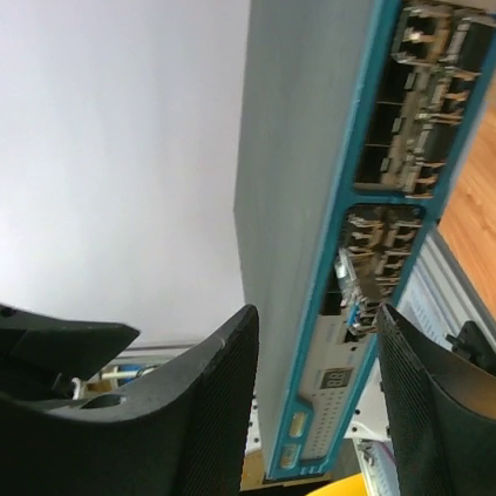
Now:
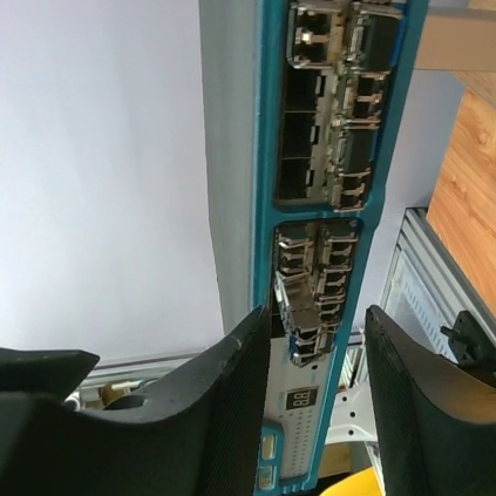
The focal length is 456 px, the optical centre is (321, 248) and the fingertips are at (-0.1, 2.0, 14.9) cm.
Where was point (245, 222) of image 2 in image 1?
[313, 202]
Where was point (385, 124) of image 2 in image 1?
[462, 122]
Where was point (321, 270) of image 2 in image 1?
[383, 252]
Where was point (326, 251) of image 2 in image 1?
[391, 234]
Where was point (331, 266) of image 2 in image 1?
[393, 249]
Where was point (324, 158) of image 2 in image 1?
[402, 148]
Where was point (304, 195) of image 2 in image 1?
[378, 180]
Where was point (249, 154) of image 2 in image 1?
[335, 138]
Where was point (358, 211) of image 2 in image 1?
[425, 199]
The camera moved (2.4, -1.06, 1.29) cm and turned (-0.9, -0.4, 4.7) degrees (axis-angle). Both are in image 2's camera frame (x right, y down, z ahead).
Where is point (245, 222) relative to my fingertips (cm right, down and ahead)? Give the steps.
In image 1: (313, 202)
Lens distortion: small
Without the rotation = (313, 202) rotated by (0.9, 0.4, -4.7) degrees = (312, 195)
Disparity in x = 312 - 245 = 67 px
Pixels from centre = 312 - 321 = -9 px
Depth = (focal length * move right - pixels from centre * move ahead) / disparity = (456 * 2.4 - (-9) * 1.29) / 67 = (1094.4 - (-11.61)) / 67 = 1106.01 / 67 = 16.5 cm
Right of the camera = (x - centre x) * depth / focal length = (245 - 321) * 16.5 / 456 = -2.8 cm
Down from the camera = (y - centre y) * depth / focal length = (222 - 248) * 16.5 / 456 = -0.9 cm
From the fingertips = (right, down, depth) - fingertips = (-2.8, -0.9, 16.5) - (-0.1, 2.0, 14.9) = (-2.7, -2.9, 1.6) cm
Between the fingers? no
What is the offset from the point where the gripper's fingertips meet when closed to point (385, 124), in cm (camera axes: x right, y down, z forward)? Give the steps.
In image 1: (462, 122)
Lens distortion: small
Without the rotation = (462, 122) rotated by (0.9, 0.4, -4.7) degrees = (455, 103)
Disparity in x = 455 - 385 = 70 px
Pixels from centre = 455 - 321 = 134 px
Depth = (focal length * move right - pixels from centre * move ahead) / disparity = (456 * 2.4 - 134 * 1.29) / 70 = (1094.4 - 172.86) / 70 = 921.54 / 70 = 13.2 cm
Right of the camera = (x - centre x) * depth / focal length = (385 - 321) * 13.2 / 456 = 1.9 cm
Down from the camera = (y - centre y) * depth / focal length = (124 - 248) * 13.2 / 456 = -3.6 cm
From the fingertips = (right, down, depth) - fingertips = (1.9, -3.6, 13.2) - (-0.1, 2.0, 14.9) = (2.0, -5.6, -1.7) cm
Between the fingers? no
